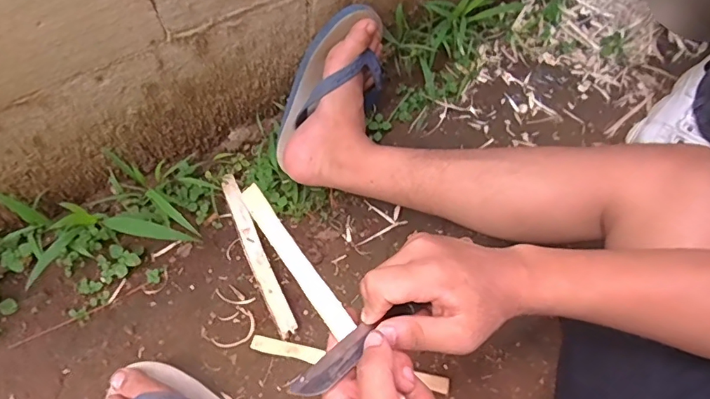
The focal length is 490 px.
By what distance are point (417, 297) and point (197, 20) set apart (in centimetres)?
36.1

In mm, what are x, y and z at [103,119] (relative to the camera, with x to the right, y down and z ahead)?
(-278, -88, 541)

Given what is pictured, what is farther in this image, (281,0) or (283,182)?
(283,182)

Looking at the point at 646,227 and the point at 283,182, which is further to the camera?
the point at 283,182

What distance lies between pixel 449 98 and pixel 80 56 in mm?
463

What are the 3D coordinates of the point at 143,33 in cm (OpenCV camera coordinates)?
(-20.6, -16.1, 47.6)

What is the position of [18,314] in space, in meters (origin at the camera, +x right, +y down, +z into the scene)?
(-0.413, 0.141, 0.601)

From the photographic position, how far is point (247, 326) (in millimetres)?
609

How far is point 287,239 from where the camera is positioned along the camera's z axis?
1.178ft

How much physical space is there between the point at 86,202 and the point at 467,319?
21.00 inches

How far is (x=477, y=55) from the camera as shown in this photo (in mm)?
718

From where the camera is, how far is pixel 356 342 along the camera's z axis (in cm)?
32.4

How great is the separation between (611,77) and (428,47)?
28.3 centimetres

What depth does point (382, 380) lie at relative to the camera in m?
0.28

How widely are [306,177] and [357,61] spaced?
0.16 meters

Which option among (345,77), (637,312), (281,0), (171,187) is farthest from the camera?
(171,187)

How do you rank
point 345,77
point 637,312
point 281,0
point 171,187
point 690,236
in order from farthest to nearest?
point 171,187 → point 345,77 → point 281,0 → point 690,236 → point 637,312

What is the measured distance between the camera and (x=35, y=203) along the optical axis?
1.942 feet

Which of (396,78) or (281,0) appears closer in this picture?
(281,0)

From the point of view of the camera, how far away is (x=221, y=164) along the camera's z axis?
684 mm

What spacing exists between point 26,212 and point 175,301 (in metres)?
0.20

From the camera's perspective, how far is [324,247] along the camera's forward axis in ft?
2.17

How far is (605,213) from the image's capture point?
45.6 cm
